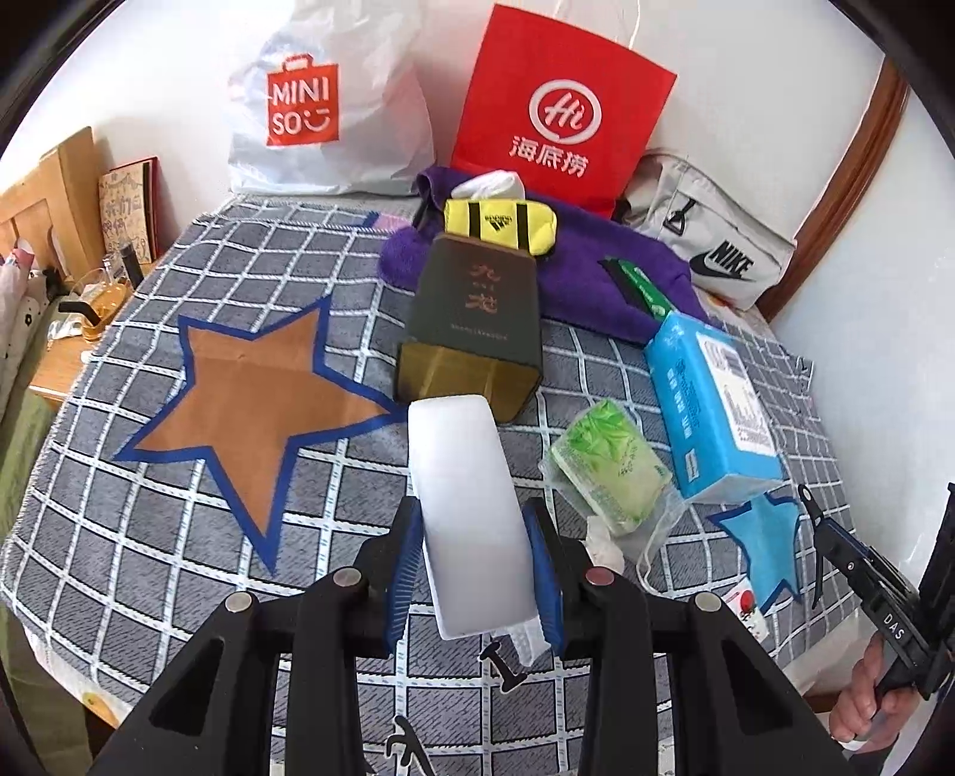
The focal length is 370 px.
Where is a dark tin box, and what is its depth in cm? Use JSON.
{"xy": [471, 322], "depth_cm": 19.5}
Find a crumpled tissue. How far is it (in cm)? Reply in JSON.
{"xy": [603, 543], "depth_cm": 19.2}
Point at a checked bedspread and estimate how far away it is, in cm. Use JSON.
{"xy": [334, 477], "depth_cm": 19.1}
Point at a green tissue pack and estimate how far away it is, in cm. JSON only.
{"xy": [609, 471], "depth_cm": 20.5}
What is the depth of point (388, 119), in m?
0.270
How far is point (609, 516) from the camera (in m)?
0.202
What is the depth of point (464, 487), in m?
0.111
